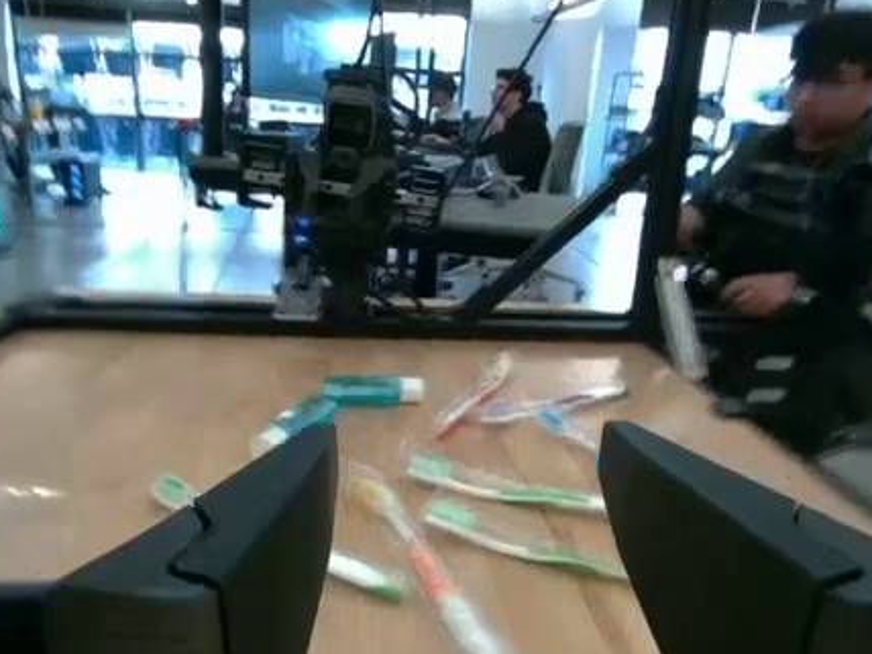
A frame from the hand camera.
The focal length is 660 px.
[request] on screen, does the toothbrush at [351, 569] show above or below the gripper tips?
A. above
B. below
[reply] B.
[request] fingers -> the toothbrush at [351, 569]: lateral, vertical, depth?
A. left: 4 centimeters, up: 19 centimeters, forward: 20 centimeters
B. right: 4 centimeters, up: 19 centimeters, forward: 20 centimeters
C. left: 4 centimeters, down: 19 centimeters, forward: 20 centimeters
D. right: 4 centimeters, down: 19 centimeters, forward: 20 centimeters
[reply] C.
